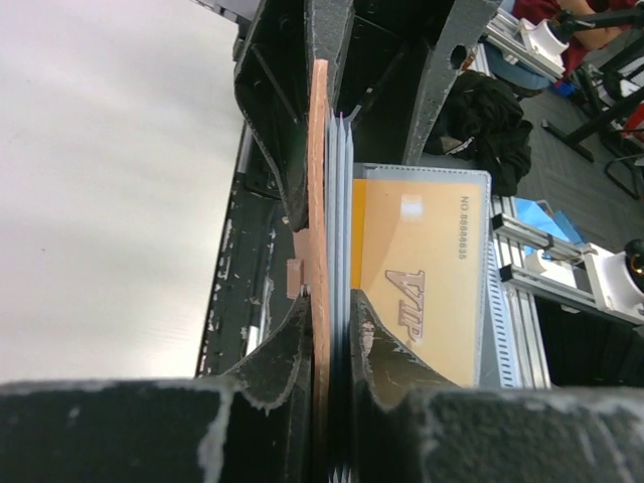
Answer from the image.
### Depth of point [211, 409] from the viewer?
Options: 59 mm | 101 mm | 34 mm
34 mm

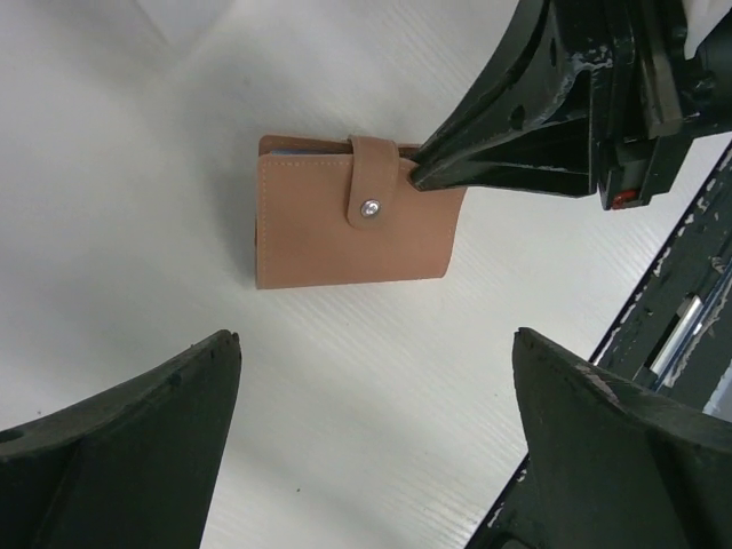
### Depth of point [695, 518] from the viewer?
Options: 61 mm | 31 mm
61 mm

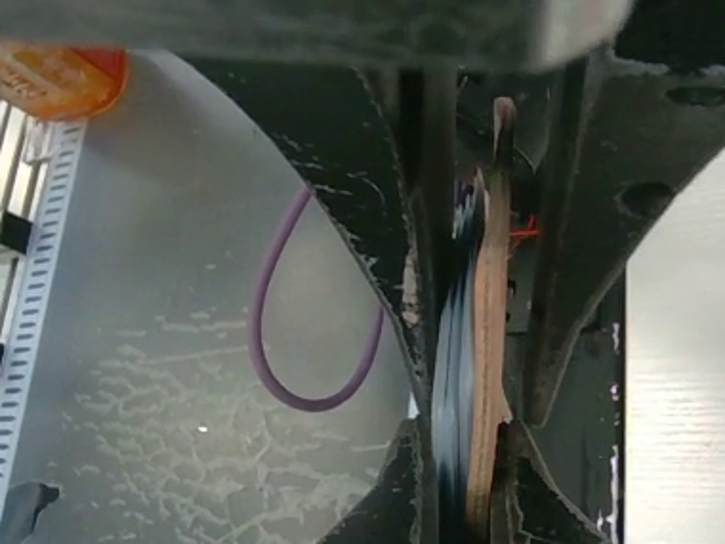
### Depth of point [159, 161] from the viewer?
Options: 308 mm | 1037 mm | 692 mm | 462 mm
692 mm

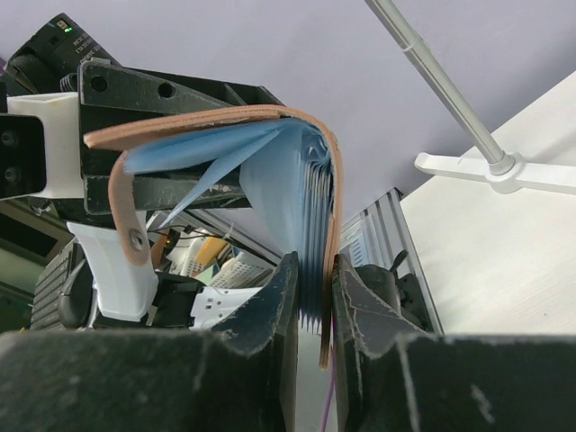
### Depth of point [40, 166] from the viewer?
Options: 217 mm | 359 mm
217 mm

